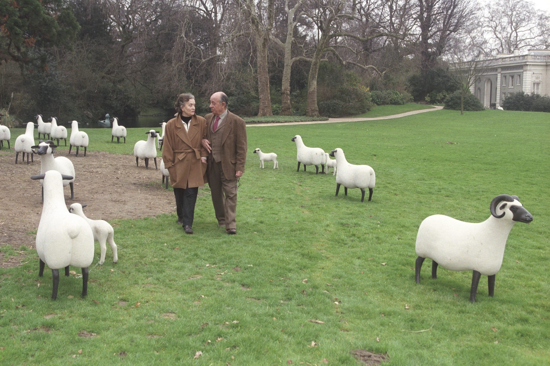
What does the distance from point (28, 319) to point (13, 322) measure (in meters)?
0.14

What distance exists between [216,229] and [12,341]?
4631 mm

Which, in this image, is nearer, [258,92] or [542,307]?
[542,307]

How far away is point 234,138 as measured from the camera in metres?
8.40

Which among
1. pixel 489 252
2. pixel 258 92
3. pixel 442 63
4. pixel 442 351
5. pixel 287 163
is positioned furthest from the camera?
pixel 442 63

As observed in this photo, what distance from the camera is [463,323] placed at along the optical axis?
5.20 m

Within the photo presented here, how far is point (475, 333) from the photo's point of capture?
16.3 ft

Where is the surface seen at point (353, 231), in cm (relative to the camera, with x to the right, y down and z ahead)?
(149, 91, 896)

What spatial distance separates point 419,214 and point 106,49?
4152 centimetres

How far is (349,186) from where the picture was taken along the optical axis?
457 inches

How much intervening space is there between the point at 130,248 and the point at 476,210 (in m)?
7.83

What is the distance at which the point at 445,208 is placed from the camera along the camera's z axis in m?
11.1

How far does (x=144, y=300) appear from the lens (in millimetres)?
5582

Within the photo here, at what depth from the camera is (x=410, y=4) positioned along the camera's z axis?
1909 inches

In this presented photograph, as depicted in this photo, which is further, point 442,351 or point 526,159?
point 526,159

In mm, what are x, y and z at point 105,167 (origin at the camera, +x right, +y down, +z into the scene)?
(-5503, -512, 15406)

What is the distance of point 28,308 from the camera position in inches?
204

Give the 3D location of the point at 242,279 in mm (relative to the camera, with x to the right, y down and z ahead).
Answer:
(-439, 1287, 6359)

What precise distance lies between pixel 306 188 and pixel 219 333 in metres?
8.63

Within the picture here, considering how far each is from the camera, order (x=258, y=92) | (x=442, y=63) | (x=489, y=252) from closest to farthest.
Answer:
(x=489, y=252) < (x=258, y=92) < (x=442, y=63)

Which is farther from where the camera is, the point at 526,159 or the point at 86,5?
the point at 86,5

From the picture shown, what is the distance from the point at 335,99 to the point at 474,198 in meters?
33.6

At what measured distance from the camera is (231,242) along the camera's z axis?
317 inches
